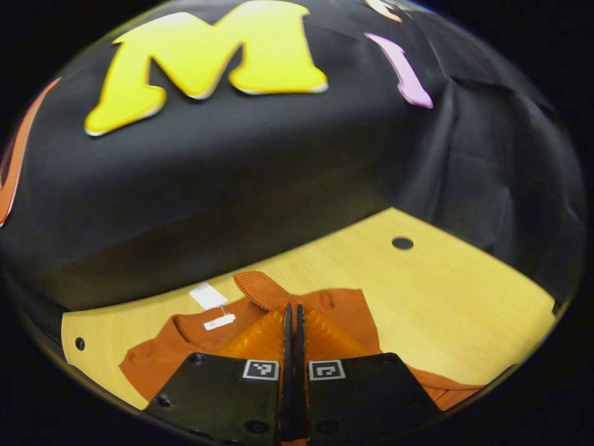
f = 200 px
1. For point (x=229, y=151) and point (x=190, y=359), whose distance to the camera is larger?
The farther one is point (x=229, y=151).
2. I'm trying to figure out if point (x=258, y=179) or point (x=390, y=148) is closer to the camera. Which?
Point (x=258, y=179) is closest.
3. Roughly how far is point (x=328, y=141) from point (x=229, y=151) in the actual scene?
Close to 162 millimeters.
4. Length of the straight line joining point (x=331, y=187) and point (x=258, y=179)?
Somewhere around 148 millimeters.
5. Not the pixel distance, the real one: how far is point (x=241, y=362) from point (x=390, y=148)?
Just about 479 millimeters.
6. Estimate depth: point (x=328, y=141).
About 304 millimeters from the camera.
